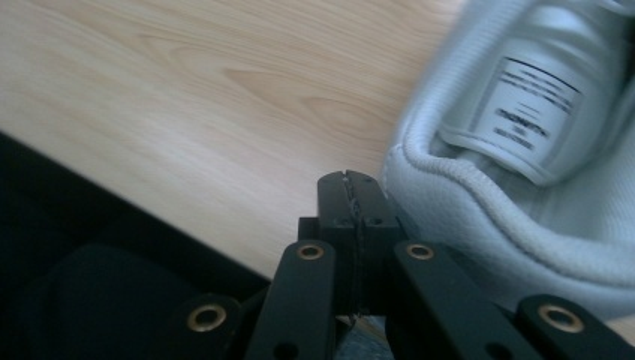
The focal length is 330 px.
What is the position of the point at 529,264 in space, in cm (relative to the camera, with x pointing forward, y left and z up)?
(7.8, -5.2, -2.1)

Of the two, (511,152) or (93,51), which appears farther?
(93,51)

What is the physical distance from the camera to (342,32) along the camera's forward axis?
23.5 cm

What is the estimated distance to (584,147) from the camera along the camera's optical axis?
16.3 cm

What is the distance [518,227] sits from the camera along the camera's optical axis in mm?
79

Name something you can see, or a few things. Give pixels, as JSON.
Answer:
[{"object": "padded heel collar", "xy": [481, 203]}]

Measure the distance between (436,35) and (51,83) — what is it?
10.37 inches

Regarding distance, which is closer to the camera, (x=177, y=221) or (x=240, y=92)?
(x=177, y=221)

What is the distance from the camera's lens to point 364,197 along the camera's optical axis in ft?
0.321

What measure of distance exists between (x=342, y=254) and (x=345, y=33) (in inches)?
7.74

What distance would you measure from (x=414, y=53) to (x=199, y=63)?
0.148 m

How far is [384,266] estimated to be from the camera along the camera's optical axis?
3.14 inches

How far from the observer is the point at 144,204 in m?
0.176

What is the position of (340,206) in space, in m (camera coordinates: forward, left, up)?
(0.093, -0.007, -0.008)

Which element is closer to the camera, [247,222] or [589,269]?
[589,269]

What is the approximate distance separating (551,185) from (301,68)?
0.161 meters

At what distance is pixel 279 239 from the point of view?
0.170 metres

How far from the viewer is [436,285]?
6.1 centimetres
